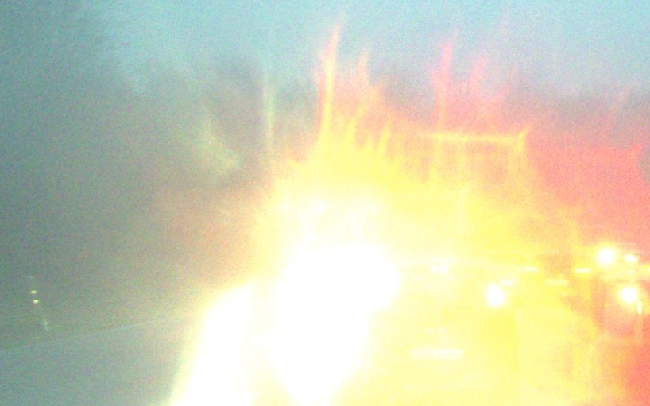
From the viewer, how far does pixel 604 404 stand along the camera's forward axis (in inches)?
1340

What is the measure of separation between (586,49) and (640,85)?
798 mm

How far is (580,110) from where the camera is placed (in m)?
34.3

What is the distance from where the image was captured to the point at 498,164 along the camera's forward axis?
112 feet

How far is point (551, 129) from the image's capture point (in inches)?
1346

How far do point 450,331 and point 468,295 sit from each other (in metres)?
0.39

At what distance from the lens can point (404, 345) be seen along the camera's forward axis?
26.2 meters

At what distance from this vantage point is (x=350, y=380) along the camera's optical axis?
2620 centimetres

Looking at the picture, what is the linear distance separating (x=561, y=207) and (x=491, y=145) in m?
1.19

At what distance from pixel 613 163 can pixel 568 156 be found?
614mm

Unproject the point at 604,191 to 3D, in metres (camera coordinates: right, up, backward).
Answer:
(3.51, 0.14, -34.13)

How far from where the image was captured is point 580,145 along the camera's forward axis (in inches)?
1344

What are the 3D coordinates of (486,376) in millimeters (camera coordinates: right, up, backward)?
(1555, -1653, -26085)

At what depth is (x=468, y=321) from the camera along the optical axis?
26.1 m

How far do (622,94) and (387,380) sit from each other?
9.04 meters

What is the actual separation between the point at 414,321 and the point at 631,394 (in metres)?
8.46

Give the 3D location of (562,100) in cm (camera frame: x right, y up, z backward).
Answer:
(299, 128, -3420)

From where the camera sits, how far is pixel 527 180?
34.2 m
